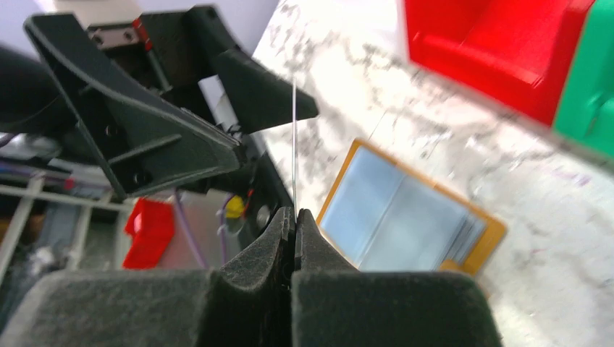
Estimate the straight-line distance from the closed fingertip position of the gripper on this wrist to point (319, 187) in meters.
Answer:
0.21

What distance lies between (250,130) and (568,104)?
0.20m

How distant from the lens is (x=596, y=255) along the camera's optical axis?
162mm

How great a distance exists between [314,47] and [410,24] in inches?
8.94

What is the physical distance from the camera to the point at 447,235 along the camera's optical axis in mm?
222

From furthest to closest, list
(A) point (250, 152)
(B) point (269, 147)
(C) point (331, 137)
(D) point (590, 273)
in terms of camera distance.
(A) point (250, 152) → (B) point (269, 147) → (C) point (331, 137) → (D) point (590, 273)

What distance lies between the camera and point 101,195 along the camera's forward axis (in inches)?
91.31

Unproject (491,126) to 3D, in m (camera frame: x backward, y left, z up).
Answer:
(-0.220, -0.129, 0.035)

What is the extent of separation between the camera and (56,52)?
149mm

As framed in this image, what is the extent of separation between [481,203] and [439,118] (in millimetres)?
78

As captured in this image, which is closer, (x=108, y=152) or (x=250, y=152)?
(x=108, y=152)

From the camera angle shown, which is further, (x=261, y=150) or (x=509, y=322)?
(x=261, y=150)

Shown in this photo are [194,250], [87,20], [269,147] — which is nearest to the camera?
[87,20]

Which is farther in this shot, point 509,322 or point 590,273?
point 509,322

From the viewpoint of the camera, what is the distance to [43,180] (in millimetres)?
2160

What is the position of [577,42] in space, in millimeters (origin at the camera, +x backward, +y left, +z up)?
(-130, -112, 56)

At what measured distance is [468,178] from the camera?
224mm

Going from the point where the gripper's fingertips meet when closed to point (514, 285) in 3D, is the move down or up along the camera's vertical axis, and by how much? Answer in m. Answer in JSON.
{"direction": "down", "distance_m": 0.048}

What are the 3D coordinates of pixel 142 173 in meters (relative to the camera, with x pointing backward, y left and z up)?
(-0.183, 0.097, 0.001)

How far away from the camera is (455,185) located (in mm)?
231

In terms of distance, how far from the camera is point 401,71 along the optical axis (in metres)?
0.30

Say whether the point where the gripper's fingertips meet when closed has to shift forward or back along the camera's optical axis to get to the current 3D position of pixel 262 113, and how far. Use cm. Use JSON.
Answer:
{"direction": "forward", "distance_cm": 8.8}

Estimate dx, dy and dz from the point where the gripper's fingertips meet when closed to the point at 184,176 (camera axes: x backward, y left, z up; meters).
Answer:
(-0.021, 0.062, 0.019)

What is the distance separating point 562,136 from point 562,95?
0.165 ft

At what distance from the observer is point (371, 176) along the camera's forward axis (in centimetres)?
28.7

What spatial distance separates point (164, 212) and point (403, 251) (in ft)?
2.20

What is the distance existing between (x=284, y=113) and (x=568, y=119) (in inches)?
6.48
